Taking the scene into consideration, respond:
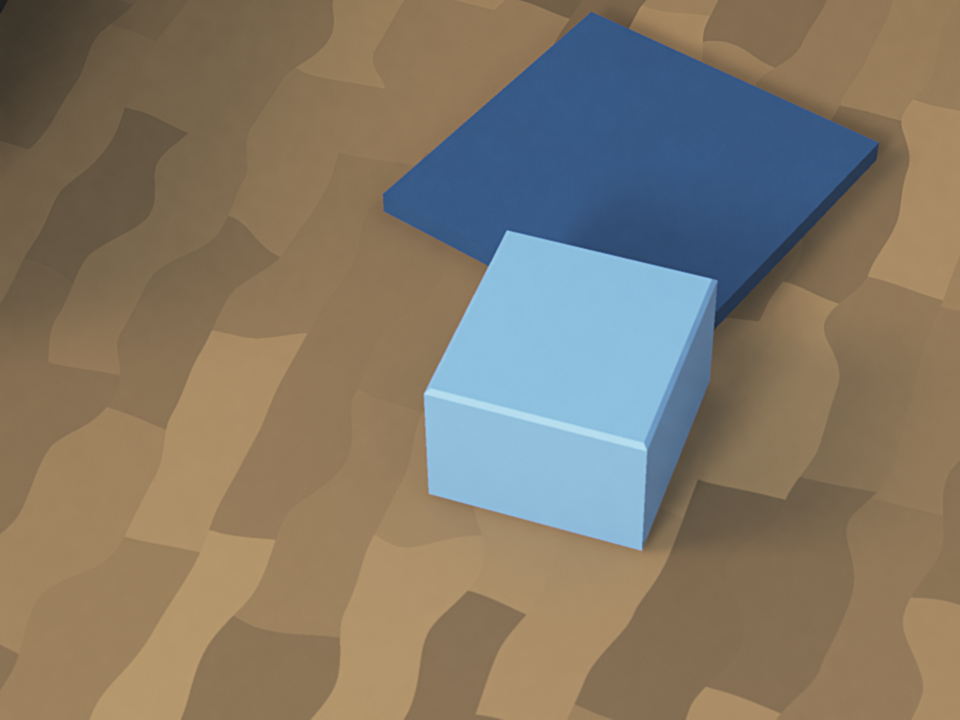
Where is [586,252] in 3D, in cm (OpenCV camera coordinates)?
(2.4, -2.4, 54.2)

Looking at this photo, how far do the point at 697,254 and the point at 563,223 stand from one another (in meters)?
0.034

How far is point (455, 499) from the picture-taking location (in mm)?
536

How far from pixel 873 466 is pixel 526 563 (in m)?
0.083

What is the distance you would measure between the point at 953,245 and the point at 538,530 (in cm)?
13.7

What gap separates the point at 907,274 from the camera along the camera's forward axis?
585mm

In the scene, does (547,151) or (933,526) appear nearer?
(933,526)

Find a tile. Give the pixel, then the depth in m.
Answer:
(635,164), 0.605 m

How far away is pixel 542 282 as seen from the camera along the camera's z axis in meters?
0.535

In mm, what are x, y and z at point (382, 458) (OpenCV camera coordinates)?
(-22, 23, 547)

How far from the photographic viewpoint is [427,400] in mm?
515

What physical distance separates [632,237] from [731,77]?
66mm

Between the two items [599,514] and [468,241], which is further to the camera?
[468,241]

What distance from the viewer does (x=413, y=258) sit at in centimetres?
59.2

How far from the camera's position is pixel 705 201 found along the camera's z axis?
23.44 inches

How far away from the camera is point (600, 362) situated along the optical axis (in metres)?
0.518

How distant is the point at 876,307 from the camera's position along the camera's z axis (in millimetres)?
578
